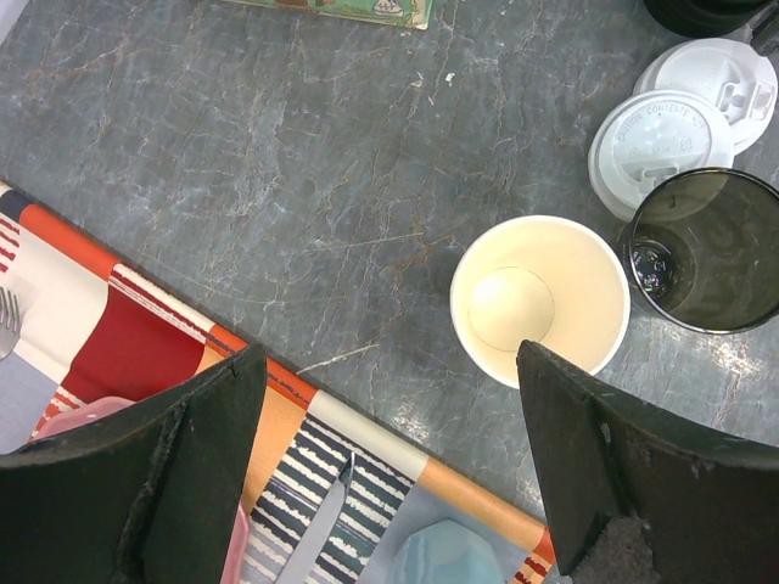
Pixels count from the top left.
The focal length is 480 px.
In this wrist-cam shot, is the placemat at (x=104, y=331) on the left or the right side of the fingers?
=> Left
How far away does the placemat at (x=104, y=331) sit from the point where this was shot? No need to be exact.
=> 0.37 m
Please say distance from gripper finger tip until the black cup at (x=699, y=243). No need to be exact.
=> 0.27 m
